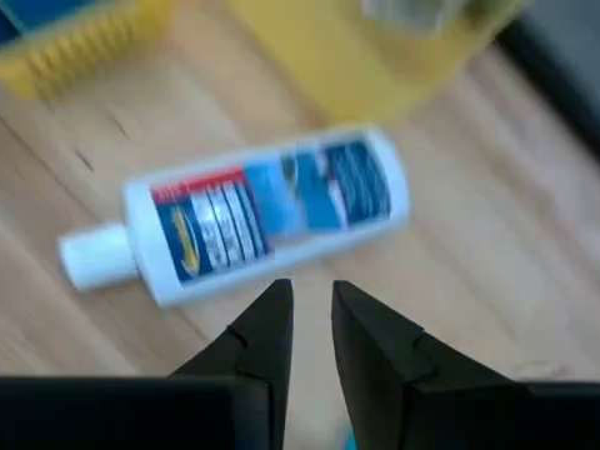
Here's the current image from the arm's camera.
the small white bottle at <249, 215> side relative to gripper (left/right): Left
forward gripper travel left to the small white bottle at <249, 215>: 9.5 centimetres
